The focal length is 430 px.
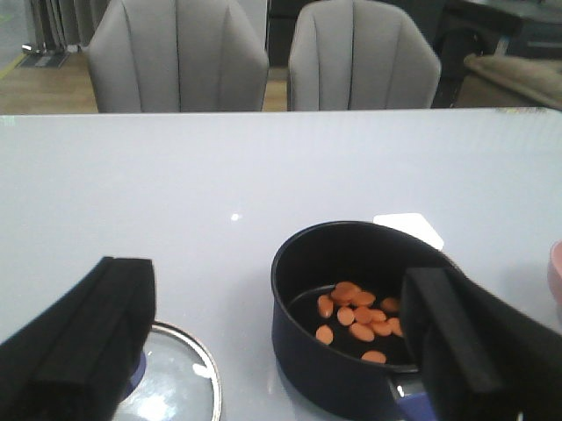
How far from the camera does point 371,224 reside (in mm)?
420

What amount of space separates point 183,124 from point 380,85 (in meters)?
0.761

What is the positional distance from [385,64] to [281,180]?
822 mm

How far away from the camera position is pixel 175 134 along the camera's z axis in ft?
2.497

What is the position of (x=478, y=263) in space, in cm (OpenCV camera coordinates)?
(23.7, 8.7, 52.2)

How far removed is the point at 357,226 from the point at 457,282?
0.335 metres

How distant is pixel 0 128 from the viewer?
726mm

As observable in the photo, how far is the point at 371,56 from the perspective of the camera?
4.323 ft

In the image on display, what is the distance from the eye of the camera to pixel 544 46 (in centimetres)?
180.5

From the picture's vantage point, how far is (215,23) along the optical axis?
1.212 m

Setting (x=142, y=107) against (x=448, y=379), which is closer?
(x=448, y=379)

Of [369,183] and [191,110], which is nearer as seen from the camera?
[369,183]

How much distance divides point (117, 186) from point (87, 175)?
2.16 inches

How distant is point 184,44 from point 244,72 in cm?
19.3

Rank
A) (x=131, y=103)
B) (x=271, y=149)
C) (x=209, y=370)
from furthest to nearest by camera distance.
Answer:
(x=131, y=103) > (x=271, y=149) > (x=209, y=370)

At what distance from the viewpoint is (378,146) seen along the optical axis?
789mm

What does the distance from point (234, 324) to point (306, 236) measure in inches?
4.32

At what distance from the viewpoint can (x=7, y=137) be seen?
0.702m

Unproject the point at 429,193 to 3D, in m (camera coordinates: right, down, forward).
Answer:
(0.226, 0.004, 0.659)

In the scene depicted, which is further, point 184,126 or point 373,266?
point 184,126

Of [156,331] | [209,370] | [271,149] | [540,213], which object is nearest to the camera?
[209,370]

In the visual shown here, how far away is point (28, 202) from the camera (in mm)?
561

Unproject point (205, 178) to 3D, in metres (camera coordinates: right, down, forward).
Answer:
(-0.115, -0.019, 0.645)
